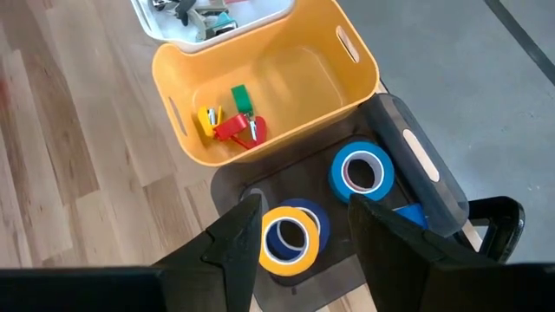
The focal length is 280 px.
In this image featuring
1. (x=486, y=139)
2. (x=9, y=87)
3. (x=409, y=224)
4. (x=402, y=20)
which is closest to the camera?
(x=409, y=224)

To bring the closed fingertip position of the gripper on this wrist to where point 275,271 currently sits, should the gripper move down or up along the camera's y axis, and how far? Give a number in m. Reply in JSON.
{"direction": "down", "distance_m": 0.085}

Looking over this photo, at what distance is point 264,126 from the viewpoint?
1.067 ft

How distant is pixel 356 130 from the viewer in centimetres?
33.6

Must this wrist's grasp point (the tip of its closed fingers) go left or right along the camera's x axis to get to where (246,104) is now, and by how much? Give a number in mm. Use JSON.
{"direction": "left", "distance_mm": 52}

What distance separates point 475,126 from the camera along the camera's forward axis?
128.2cm

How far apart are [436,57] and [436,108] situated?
28.1 centimetres

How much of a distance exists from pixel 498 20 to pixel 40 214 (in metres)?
1.957

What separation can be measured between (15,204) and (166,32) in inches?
10.65

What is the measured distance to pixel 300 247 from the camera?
0.927 ft

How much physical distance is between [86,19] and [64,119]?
14.9 centimetres

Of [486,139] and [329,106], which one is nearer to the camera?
[329,106]

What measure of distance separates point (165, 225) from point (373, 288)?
0.278 m

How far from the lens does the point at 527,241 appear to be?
44.91 inches

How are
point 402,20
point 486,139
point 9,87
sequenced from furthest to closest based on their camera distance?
1. point 402,20
2. point 486,139
3. point 9,87

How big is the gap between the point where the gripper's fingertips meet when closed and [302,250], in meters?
0.184

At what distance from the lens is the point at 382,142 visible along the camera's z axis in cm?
32.0

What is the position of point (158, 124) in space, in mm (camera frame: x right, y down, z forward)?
(-152, -38, 343)

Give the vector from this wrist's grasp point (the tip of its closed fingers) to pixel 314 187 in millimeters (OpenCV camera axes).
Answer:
(26, 19, 212)

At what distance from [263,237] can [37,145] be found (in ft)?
0.990

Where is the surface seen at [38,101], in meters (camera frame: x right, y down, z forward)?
(-0.308, -0.067, 0.350)

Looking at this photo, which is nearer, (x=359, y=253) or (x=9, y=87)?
(x=359, y=253)

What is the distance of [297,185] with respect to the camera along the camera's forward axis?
0.322 metres

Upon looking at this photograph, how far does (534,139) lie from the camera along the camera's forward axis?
126.1 cm

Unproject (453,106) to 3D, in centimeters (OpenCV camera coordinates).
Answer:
(80.6, -23.0, 130.9)

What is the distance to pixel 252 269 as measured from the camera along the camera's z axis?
0.290 ft

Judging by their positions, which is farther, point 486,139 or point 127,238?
point 486,139
